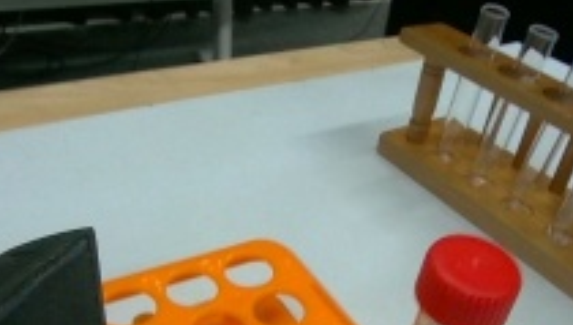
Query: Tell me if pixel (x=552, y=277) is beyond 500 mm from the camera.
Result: no
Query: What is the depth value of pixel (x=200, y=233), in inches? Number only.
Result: 12.3
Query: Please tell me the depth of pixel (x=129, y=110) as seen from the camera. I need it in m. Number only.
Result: 0.421
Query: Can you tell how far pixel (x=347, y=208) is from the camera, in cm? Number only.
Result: 34.3
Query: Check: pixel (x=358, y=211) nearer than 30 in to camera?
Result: yes
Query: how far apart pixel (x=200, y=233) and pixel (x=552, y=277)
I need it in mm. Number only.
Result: 187
